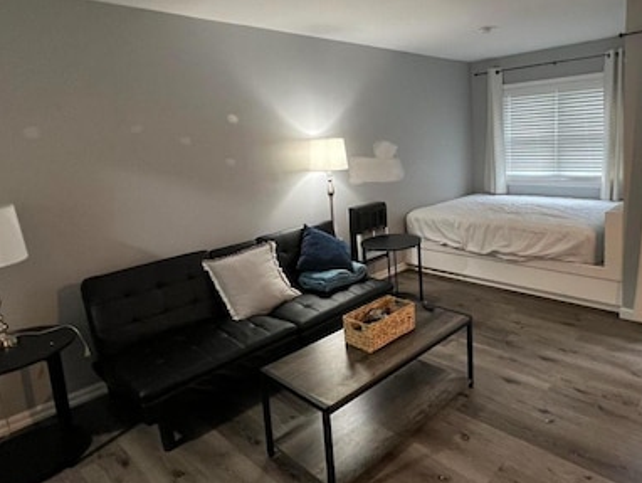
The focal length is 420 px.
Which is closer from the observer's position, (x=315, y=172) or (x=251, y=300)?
(x=251, y=300)

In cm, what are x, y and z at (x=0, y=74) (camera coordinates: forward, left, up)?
(245, 161, 89)

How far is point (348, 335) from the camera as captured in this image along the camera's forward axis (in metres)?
2.26

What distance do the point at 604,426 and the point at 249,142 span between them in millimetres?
2935

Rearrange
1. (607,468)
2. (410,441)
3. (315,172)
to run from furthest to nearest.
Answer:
(315,172) → (410,441) → (607,468)

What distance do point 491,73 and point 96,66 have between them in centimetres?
402

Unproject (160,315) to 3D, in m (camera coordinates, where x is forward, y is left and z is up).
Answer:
(2.83, 0.92, -0.42)

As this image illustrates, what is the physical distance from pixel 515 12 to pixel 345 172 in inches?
78.7

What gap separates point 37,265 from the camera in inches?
106

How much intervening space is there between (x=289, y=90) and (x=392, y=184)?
148cm

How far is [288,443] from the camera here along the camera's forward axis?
7.44 feet

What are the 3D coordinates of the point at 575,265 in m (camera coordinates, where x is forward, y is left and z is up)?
(3.18, -2.13, -0.20)

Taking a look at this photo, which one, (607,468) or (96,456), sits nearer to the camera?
(607,468)

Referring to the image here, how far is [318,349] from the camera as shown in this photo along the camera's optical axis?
2.27 metres

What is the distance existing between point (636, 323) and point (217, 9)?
12.3ft

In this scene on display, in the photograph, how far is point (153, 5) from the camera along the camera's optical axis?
9.01 ft

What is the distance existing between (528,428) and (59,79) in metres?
3.16

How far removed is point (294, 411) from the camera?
2.54 m

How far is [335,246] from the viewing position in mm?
3422

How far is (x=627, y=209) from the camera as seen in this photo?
2.78m

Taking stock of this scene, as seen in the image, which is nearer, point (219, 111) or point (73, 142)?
point (73, 142)

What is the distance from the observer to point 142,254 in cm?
302

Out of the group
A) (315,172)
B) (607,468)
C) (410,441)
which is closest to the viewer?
(607,468)
